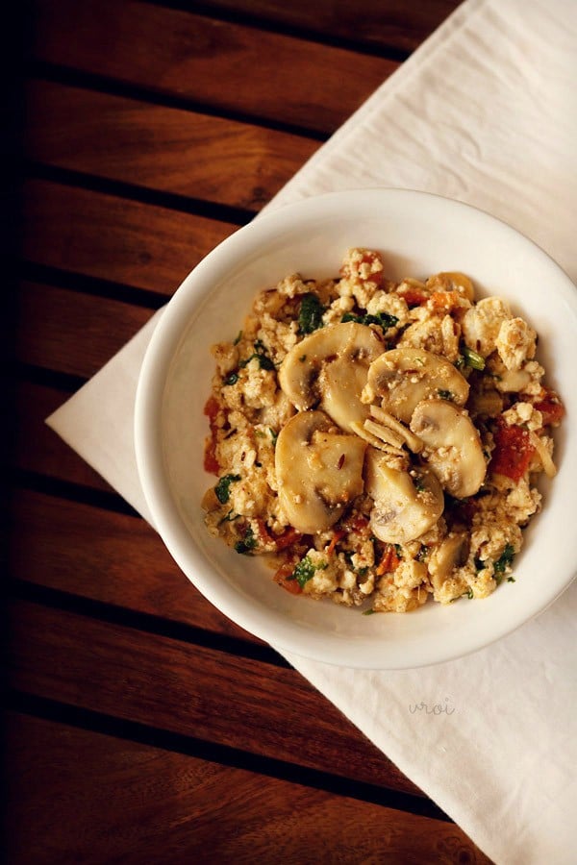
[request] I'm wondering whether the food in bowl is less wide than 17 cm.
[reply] Yes
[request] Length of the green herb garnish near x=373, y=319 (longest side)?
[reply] around 1.9 cm
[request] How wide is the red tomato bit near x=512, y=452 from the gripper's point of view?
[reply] Just about 1.4 cm.
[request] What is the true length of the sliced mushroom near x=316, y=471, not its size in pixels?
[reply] Roughly 4.0 cm.
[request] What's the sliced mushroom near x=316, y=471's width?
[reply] Approximately 2.9 cm.
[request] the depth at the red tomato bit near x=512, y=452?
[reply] About 42.9 cm.
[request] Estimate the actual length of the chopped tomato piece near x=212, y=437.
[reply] About 2.8 cm, I think.
